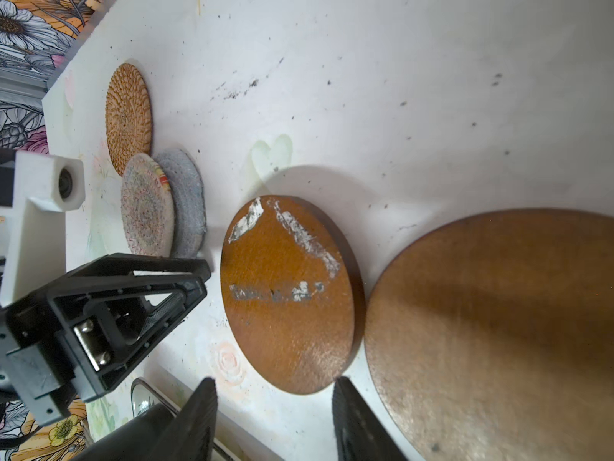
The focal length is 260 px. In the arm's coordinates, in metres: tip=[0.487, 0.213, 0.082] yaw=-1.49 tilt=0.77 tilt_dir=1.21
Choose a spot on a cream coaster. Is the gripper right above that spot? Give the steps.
Cream coaster: pixel (146, 206)
Where the gripper would land: (339, 334)
Gap right in the picture ≈ -0.204 m
Gap up in the picture ≈ 0.059 m
Picture right, in the arm's axes = (cos(yaw), sin(yaw)) = (cos(-1.49), sin(-1.49)) = (0.081, -0.997)
Picture up, in the arm's axes = (-sin(yaw), cos(yaw)) = (0.997, 0.081)
Move = gap right * picture right + gap up * picture up = -0.204 * (0.081, -0.997) + 0.059 * (0.997, 0.081) = (0.042, 0.208) m
Target = tip + move = (0.487, 0.213) + (0.042, 0.208) = (0.529, 0.421) m
Length of the move = sqrt(0.042^2 + 0.208^2) = 0.212 m
Lined up (within 0.02 m)? 0.212 >= 0.02, so no
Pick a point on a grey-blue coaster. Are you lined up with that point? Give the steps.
Grey-blue coaster: pixel (188, 200)
Where the gripper would land: (339, 334)
Gap right in the picture ≈ -0.142 m
Gap up in the picture ≈ 0.064 m
Picture right, in the arm's axes = (cos(yaw), sin(yaw)) = (cos(-1.49), sin(-1.49)) = (0.081, -0.997)
Picture up, in the arm's axes = (-sin(yaw), cos(yaw)) = (0.997, 0.081)
Move = gap right * picture right + gap up * picture up = -0.142 * (0.081, -0.997) + 0.064 * (0.997, 0.081) = (0.052, 0.147) m
Target = tip + move = (0.487, 0.213) + (0.052, 0.147) = (0.539, 0.360) m
Length of the move = sqrt(0.052^2 + 0.147^2) = 0.156 m
Lined up (within 0.02 m)? 0.156 >= 0.02, so no
